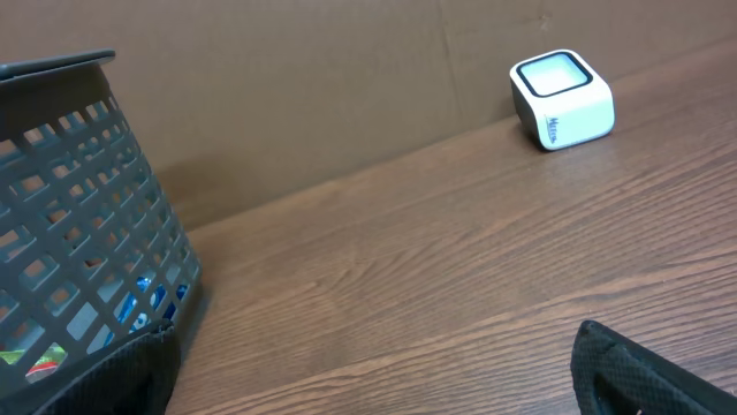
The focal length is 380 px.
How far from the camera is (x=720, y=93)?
455 millimetres

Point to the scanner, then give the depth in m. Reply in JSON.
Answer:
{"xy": [562, 100], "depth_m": 0.450}

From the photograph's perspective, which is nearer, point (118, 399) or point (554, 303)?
point (118, 399)

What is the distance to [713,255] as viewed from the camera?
27.6cm

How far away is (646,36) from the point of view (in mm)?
573

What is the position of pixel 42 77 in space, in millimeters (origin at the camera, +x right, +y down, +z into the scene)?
(-238, -95, 269)

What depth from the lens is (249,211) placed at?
25.67 inches

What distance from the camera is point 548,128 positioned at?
0.460 m

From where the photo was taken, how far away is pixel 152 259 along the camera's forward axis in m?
0.349

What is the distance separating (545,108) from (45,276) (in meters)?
0.504

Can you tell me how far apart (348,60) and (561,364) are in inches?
21.63

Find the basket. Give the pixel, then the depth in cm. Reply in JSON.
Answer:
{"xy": [80, 208], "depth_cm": 27.9}

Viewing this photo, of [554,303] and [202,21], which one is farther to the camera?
[202,21]

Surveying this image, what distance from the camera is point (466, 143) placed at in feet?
1.904

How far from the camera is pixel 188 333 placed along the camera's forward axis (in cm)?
40.1

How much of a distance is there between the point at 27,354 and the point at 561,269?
1.233 feet

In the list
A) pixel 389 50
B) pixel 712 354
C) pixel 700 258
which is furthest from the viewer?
pixel 389 50

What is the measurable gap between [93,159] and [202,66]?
309 millimetres

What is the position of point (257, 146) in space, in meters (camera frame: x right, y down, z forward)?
(-0.187, -0.103, 0.622)
